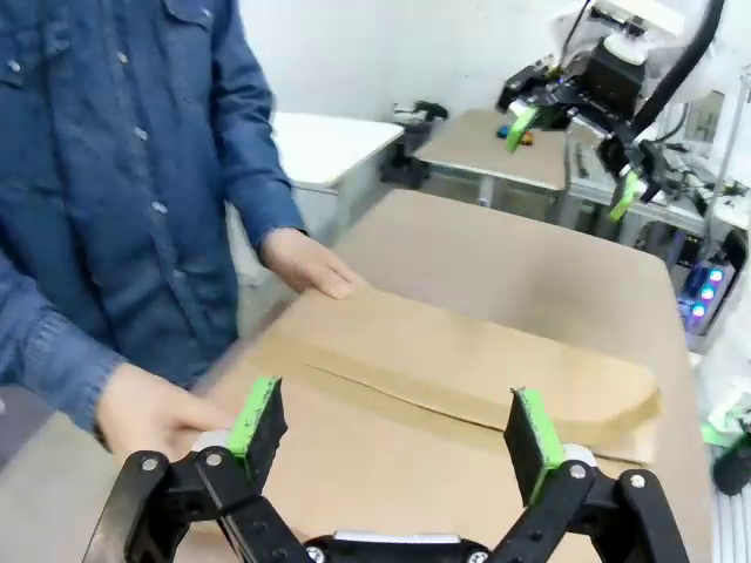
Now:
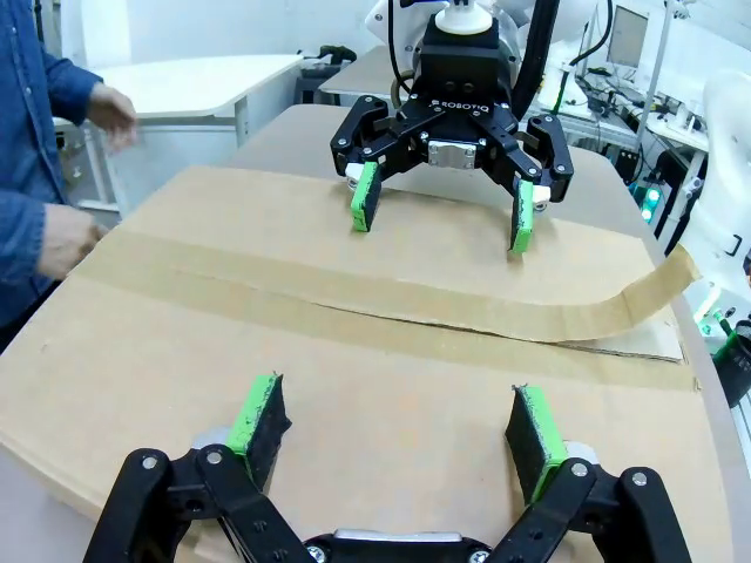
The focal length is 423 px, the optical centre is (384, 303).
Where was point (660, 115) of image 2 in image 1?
[728, 200]
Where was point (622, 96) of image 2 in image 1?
[695, 177]
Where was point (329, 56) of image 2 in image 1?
[423, 113]
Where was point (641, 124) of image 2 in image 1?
[709, 209]
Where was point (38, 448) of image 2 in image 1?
hidden
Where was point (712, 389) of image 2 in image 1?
[701, 486]
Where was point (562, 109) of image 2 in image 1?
[637, 192]
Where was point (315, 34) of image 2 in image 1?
[410, 89]
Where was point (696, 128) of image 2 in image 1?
out of view
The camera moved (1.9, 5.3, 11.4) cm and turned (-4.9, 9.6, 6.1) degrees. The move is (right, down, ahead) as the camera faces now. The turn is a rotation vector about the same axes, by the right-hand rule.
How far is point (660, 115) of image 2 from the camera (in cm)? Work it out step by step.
Same point in image 1: (728, 200)
Lens distortion: too large to triangulate
Estimated depth ≈ 101.8 cm
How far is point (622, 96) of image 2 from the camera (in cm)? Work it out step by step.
Same point in image 1: (695, 177)
Lens distortion: too large to triangulate
Estimated depth ≈ 114.3 cm
